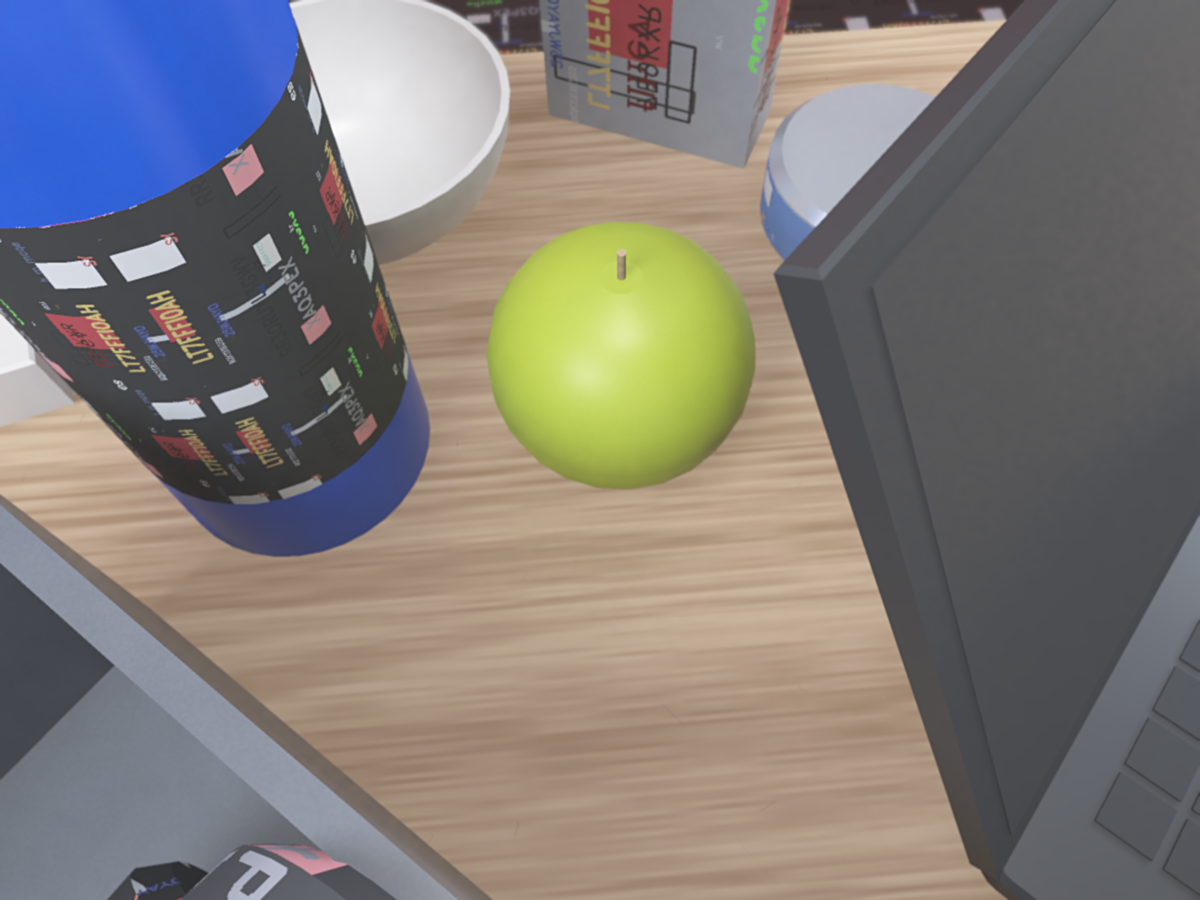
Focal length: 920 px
Q1. distance from camera to point [921, 238] in cm?
A1. Approximately 13.5 centimeters.

Q2. what is distance between point [226, 458] and point [339, 79]
Measure in cm.
A2. Approximately 21.0 centimeters.

Q3. Which of these is closer to the viewer: point [906, 555] or point [529, 45]?
A3. Point [906, 555].

Q4. i need the depth for point [358, 124]
Measure in cm.
A4. Approximately 39.0 centimeters.

Q5. What is the distance between the camera and point [339, 79] in cm?
A5. Approximately 38.3 centimeters.

Q6. depth from camera for point [226, 458]
Measure in cm.
A6. Approximately 24.4 centimeters.

Q7. How far off is point [607, 364] from whoever took this picture in cm?
A7. Approximately 25.2 centimeters.

